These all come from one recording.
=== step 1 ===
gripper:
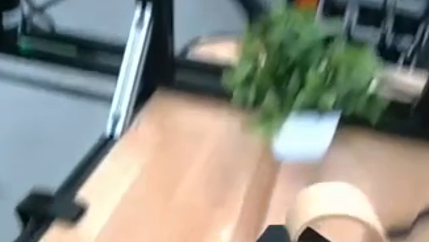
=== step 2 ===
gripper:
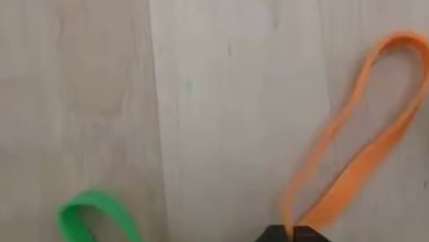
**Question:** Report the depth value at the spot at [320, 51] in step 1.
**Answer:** Around 38.1 cm.

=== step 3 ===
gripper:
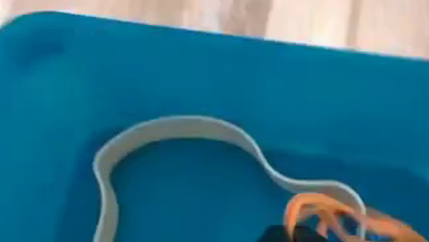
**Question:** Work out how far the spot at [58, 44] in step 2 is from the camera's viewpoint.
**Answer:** Somewhere near 12.1 cm.

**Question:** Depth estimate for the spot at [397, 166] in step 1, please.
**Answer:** Depth: 46.5 cm.

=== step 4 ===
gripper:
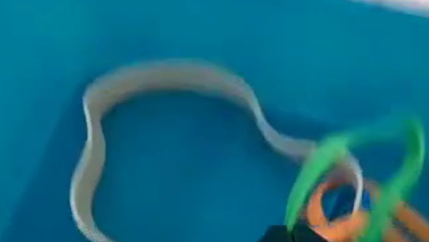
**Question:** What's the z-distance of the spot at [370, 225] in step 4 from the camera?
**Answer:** Approximately 15.1 cm.

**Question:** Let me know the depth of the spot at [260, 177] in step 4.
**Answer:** About 17.1 cm from the camera.

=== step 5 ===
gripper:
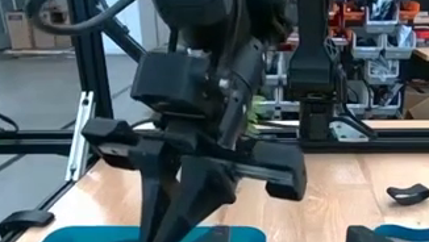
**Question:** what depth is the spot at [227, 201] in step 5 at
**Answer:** 32.8 cm, roughly.

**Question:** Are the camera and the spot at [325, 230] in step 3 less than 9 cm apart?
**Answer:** No

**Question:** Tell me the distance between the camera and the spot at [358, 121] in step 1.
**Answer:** 51.5 cm, roughly.

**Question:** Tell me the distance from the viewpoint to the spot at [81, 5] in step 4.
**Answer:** Close to 16.8 cm.

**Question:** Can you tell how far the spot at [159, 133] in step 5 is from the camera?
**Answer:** Its depth is about 32.7 cm.

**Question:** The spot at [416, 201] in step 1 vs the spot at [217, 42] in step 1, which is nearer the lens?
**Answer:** The nearer one is the spot at [416, 201] in step 1.

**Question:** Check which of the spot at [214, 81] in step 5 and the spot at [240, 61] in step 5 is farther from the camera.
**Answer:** I'd go with the spot at [240, 61] in step 5.

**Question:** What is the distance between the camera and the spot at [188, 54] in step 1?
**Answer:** Somewhere near 62.3 cm.

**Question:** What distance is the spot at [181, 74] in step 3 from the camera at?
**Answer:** About 16.3 cm from the camera.

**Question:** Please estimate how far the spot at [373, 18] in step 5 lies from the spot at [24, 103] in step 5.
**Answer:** It comes to 306.7 cm.

